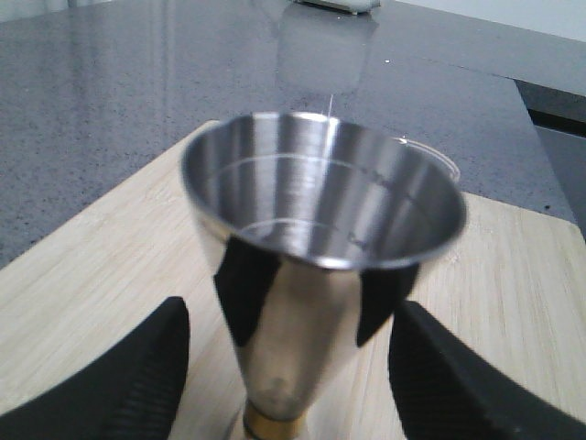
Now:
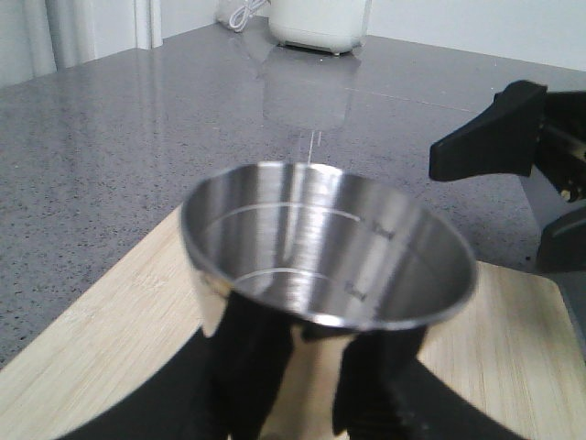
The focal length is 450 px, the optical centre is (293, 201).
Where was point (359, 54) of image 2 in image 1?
[377, 14]
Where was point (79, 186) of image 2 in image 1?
[90, 112]
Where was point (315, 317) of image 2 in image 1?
moved
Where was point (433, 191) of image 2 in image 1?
[451, 141]
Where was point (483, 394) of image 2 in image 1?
[502, 317]
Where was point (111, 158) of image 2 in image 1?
[123, 89]
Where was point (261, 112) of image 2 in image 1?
[276, 59]
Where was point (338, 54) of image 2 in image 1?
[356, 13]
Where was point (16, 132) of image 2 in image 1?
[26, 59]
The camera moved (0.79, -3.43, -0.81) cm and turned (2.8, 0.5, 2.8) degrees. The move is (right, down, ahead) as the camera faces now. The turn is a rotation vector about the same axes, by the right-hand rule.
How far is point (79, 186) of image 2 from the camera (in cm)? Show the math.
In image 1: (90, 112)
Lens distortion: small
Without the rotation = (90, 112) rotated by (-2.8, -0.5, -2.8) degrees = (83, 144)
Parallax in y = 144 − 186 = -42 px
Pixels from centre = 144 − 201 = -57 px
Depth = (focal length × move down − pixels from centre × move ahead) / parallax = (450 × (-3.43) − (-57) × (-0.81)) / (-42) = (-1543.5 − 46.17) / (-42) = -1589.67 / (-42) = 37.8 cm
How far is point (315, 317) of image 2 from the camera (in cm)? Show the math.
In image 1: it moved, so can't triangulate
Estimated depth ≈ 5.5 cm
